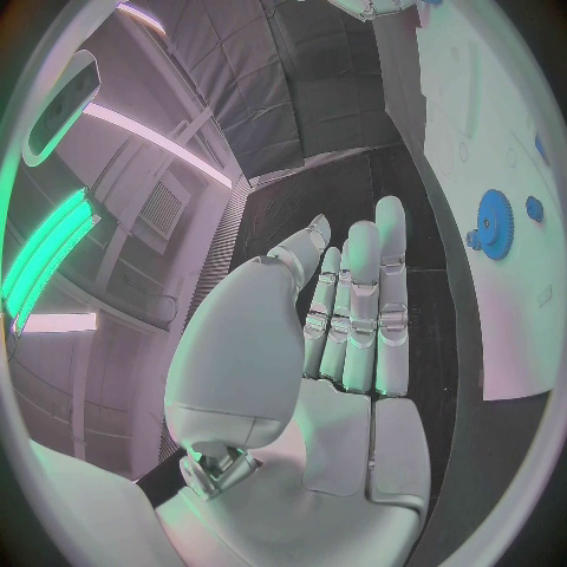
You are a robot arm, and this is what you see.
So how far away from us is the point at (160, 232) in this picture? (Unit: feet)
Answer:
4.9 feet
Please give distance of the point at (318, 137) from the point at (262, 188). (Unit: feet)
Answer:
2.1 feet
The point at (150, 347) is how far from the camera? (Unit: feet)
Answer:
4.0 feet
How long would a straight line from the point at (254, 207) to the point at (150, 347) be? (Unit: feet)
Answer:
5.0 feet
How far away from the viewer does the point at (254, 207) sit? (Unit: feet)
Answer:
4.4 feet
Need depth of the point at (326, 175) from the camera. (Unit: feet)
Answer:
3.4 feet
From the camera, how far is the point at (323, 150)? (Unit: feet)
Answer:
3.6 feet
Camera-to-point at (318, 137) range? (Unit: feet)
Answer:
3.4 feet
